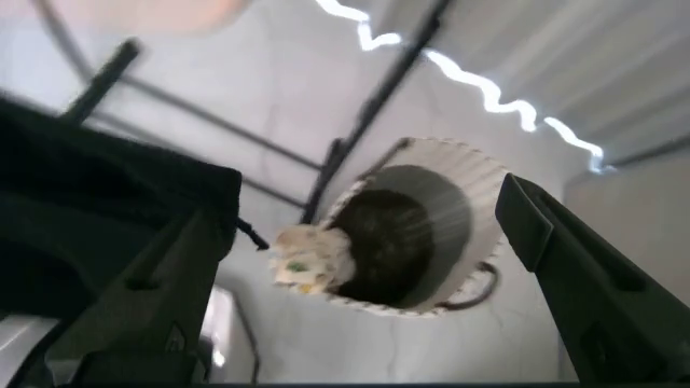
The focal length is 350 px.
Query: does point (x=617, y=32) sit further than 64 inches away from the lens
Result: no
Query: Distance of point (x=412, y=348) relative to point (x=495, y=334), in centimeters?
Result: 30.8 centimeters
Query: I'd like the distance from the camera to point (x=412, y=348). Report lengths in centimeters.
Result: 106.6 centimeters
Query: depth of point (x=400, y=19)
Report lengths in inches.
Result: 49.8 inches
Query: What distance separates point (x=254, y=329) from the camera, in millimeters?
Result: 964 millimeters
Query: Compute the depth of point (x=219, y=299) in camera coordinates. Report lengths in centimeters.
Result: 73.3 centimeters
